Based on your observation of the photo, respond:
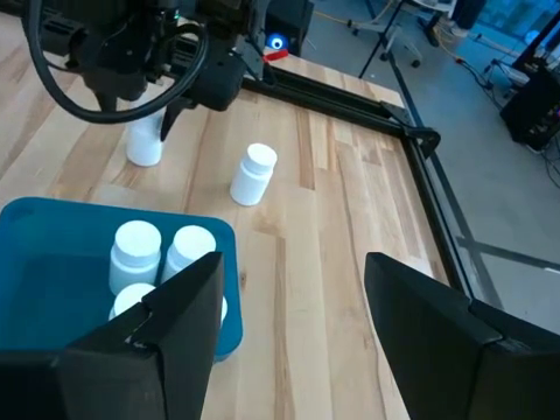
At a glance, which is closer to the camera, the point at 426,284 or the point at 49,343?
the point at 426,284

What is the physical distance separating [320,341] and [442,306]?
329 millimetres

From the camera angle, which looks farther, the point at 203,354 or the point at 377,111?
the point at 377,111

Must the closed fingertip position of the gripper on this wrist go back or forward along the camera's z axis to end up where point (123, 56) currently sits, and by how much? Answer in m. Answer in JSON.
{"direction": "forward", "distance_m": 0.180}

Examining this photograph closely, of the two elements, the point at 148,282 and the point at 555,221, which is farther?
the point at 555,221

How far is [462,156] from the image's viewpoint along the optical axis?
8.784 feet

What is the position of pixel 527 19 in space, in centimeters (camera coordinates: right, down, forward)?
(265.8, -204.7, 411.6)

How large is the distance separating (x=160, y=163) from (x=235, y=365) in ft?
0.843

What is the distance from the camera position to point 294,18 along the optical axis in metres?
1.959

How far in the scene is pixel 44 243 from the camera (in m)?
0.334

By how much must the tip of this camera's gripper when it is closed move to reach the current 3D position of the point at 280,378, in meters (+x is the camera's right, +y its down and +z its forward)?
(-0.007, 0.135, 0.235)

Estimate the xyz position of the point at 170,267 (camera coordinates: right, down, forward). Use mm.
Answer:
(-93, 49, 321)

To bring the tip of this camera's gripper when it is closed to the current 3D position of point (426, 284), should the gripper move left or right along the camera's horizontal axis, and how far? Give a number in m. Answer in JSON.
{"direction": "right", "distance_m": 0.026}

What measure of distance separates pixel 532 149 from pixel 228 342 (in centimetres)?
363.9

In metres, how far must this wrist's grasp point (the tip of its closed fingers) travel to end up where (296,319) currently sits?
0.296

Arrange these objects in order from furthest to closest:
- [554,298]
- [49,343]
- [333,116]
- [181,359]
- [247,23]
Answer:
[554,298]
[333,116]
[247,23]
[49,343]
[181,359]

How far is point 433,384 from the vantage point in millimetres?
77

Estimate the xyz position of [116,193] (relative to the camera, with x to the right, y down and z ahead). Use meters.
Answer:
(-0.181, -0.019, 0.412)

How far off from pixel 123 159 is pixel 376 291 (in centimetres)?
41.4

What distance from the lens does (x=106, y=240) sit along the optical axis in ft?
1.134

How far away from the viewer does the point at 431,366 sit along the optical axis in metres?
0.077

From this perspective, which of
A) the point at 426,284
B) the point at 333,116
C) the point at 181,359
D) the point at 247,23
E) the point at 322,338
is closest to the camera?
the point at 181,359

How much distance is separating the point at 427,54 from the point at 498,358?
173.19 inches

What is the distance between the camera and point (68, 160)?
1.373ft

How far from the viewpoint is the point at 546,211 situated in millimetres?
2564

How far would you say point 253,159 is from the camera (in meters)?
0.421

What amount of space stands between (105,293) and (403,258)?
0.361m
